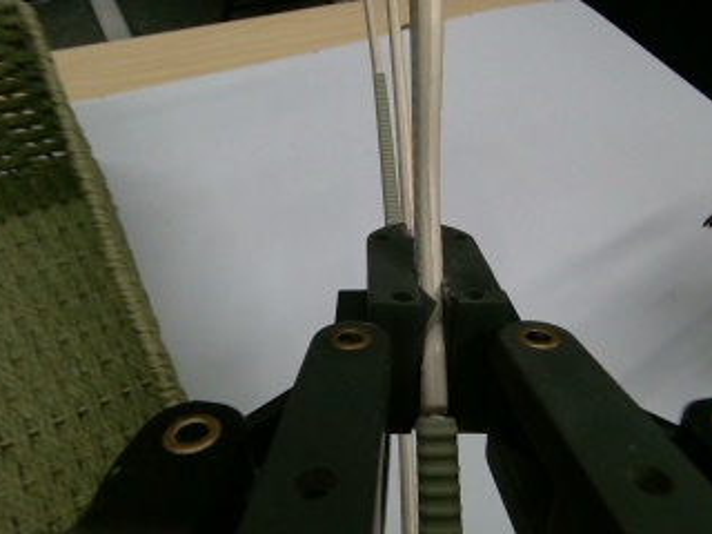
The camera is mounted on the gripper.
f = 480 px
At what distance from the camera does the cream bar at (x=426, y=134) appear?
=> 86 mm
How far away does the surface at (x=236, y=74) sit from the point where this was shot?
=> 450 mm
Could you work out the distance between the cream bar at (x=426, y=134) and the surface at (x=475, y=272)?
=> 28 mm
